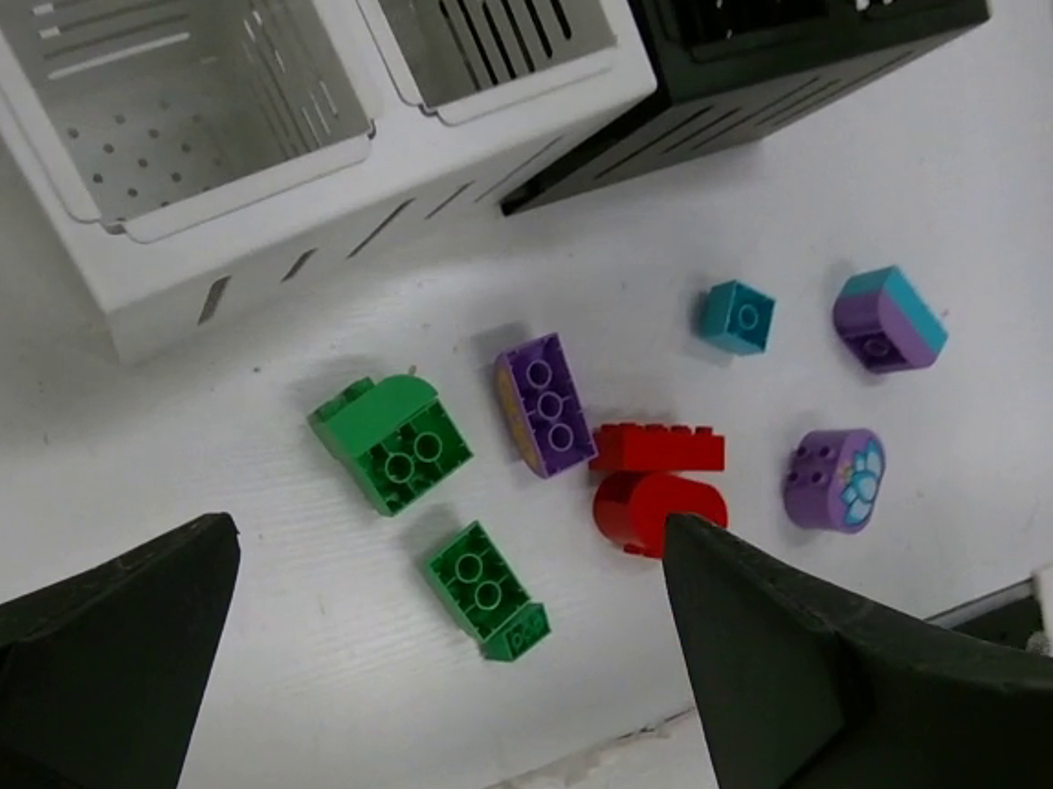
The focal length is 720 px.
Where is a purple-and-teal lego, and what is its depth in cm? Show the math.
Position in the image: (885, 322)
Edge pixels: (853, 280), (919, 368)
Apparent span = √((919 − 853)² + (368 − 280)²) = 110 px
True span ≈ 6.7 cm
Depth = focal length × true span / apparent span = 720 × 6.7 / 110 = 43.9 cm
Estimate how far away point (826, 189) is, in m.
0.448
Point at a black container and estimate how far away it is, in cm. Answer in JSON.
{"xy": [747, 68], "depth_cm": 25.3}
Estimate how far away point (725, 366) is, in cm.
41.4
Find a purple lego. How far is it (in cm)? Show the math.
Position in the image: (837, 466)
Edge pixels: (828, 528), (840, 432)
Apparent span = √((840 − 828)² + (528 − 432)²) = 97 px
True span ≈ 5.7 cm
Depth = focal length × true span / apparent span = 720 × 5.7 / 97 = 42.3 cm
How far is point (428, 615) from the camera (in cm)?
34.0
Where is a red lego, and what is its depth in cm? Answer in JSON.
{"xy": [628, 448], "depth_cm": 34.9}
